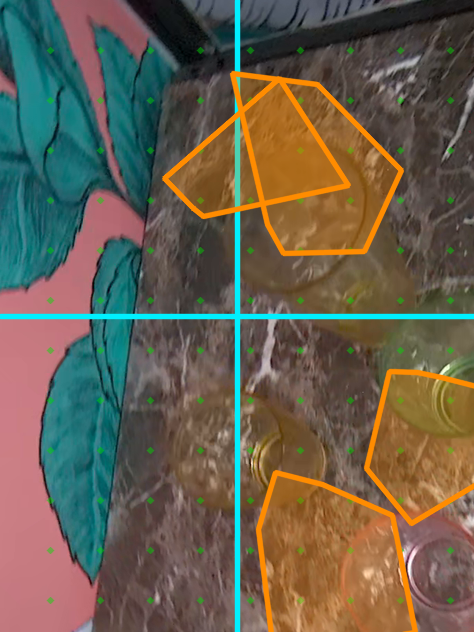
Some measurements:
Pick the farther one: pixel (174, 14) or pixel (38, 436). pixel (174, 14)
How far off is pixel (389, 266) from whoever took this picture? about 341 millimeters
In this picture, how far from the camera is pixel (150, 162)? about 629 millimeters
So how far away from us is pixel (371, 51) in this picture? about 516 millimeters
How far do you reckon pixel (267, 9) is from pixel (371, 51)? about 154 millimeters
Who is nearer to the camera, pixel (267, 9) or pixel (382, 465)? pixel (382, 465)
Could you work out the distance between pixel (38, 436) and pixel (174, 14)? about 423 millimeters
